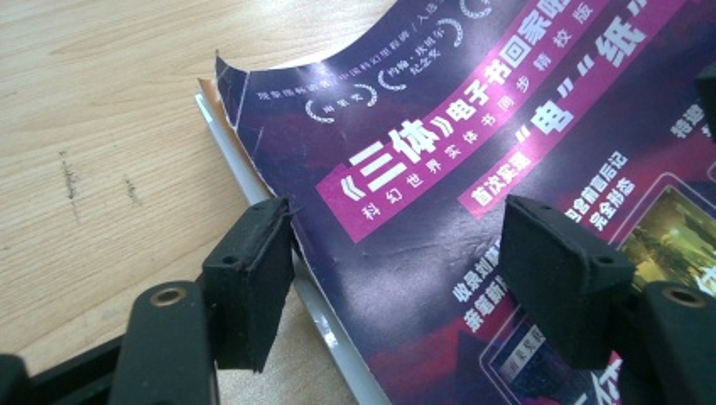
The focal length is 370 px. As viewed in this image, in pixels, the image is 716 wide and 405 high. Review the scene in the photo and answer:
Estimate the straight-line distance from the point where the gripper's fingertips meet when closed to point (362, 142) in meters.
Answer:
0.028

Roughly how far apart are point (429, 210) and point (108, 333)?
0.356 ft

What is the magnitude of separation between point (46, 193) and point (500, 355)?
0.575 ft

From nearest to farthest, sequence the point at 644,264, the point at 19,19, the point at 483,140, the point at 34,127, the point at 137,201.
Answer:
the point at 644,264 → the point at 483,140 → the point at 137,201 → the point at 34,127 → the point at 19,19

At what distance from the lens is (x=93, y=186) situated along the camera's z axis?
0.489 ft

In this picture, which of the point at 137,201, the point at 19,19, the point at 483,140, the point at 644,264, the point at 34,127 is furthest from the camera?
the point at 19,19

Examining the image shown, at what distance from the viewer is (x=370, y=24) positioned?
0.708 feet

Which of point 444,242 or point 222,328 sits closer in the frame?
point 222,328

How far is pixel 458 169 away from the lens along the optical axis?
0.358ft

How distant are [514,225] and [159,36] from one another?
218mm

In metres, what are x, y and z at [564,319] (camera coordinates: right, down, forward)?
(0.040, 0.023, 0.070)

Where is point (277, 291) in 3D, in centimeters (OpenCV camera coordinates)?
(-1.9, 2.0, 8.5)

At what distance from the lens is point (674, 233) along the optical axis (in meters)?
0.095

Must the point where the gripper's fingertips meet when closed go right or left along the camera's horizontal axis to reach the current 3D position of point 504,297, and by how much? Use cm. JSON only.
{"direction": "right", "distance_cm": 2.6}

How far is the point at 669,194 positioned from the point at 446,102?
7.2 cm

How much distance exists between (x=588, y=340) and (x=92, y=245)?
156mm

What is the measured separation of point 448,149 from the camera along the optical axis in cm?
11.5

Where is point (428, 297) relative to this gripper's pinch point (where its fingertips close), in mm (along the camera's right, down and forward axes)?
(7, 15, -25)

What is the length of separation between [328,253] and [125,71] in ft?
0.567

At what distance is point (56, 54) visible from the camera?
0.198 metres

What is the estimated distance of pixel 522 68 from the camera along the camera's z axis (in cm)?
13.8

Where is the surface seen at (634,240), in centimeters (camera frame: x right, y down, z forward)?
(7.2, 1.0, 9.5)

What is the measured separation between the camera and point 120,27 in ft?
0.697

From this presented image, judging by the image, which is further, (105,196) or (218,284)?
(105,196)

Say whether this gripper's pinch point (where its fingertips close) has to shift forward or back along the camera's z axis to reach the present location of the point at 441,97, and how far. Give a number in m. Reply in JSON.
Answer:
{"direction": "forward", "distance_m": 0.021}

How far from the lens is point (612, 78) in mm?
124

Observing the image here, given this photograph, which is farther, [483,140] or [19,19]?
[19,19]
